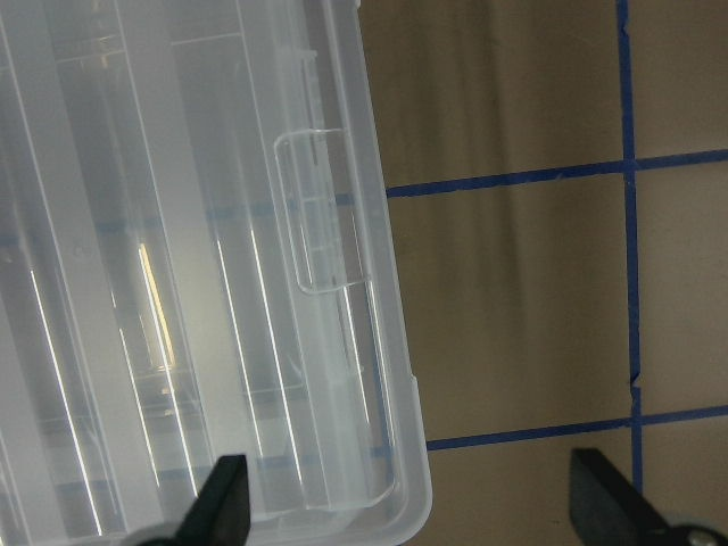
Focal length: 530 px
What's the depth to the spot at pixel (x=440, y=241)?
18.5 inches

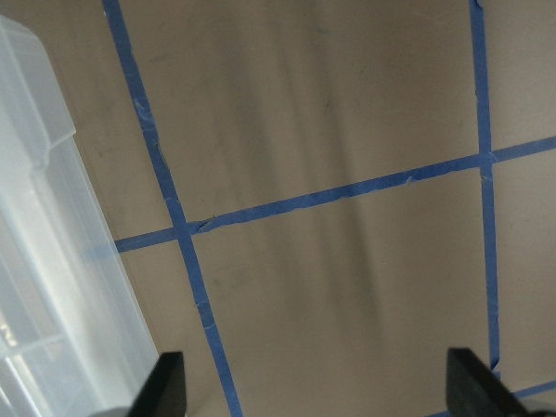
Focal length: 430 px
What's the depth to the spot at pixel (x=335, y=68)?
11.7 inches

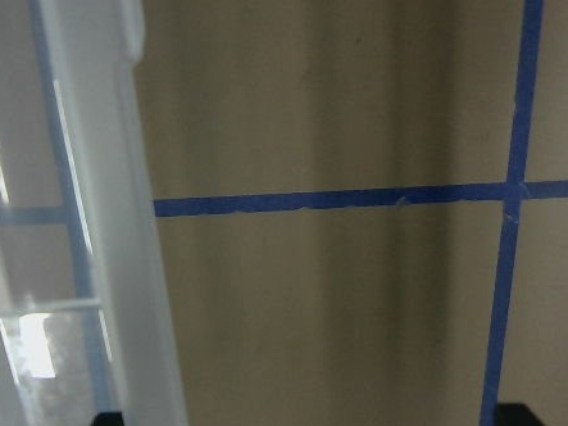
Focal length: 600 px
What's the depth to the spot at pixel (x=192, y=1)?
11.2 inches

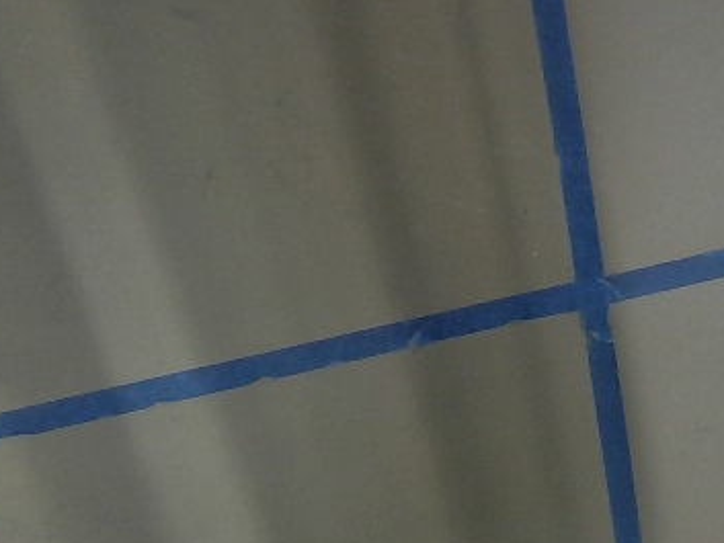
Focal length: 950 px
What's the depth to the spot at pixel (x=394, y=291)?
12.5 inches

